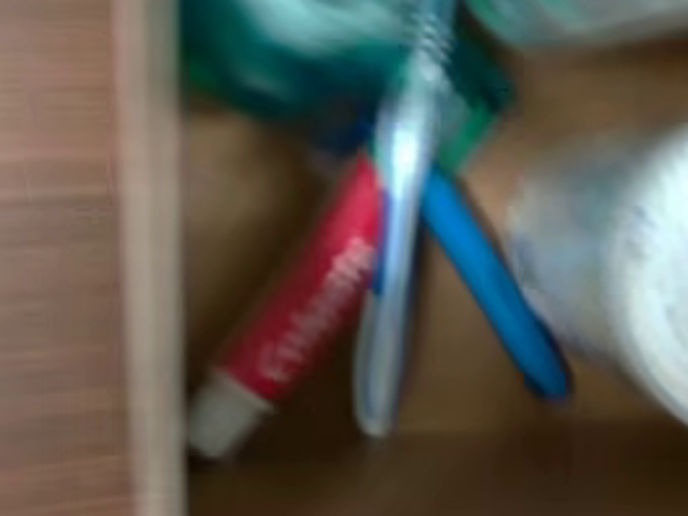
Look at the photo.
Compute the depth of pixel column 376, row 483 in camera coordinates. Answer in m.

0.238

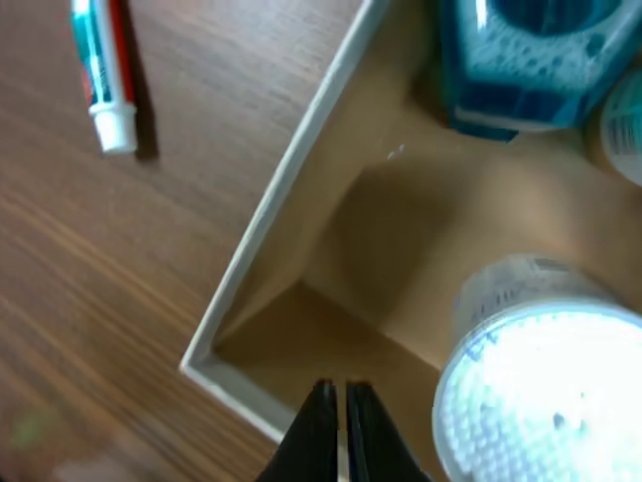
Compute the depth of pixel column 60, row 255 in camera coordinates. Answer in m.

0.280

